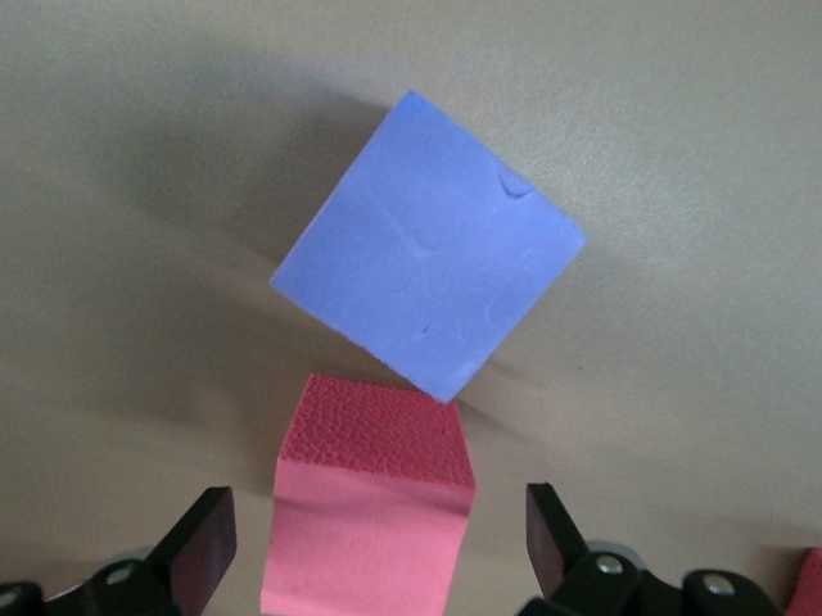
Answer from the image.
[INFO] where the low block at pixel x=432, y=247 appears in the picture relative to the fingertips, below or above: Above
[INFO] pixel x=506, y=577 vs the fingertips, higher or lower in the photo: Lower
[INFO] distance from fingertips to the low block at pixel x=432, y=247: 3.4 inches
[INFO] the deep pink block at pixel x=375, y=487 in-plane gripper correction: Left 0.0 inches, then up 0.4 inches
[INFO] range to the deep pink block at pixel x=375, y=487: 5.7 inches
